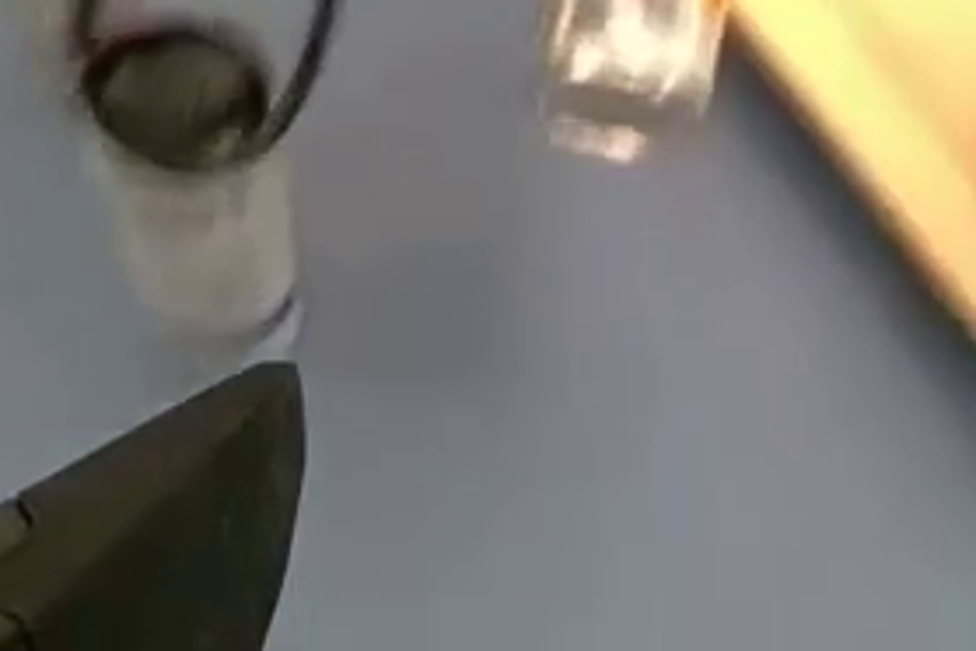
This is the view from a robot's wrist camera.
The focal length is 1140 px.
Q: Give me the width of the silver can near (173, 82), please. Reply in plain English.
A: Best guess: 5.2cm.
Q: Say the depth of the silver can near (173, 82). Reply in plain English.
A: Around 32.7cm.
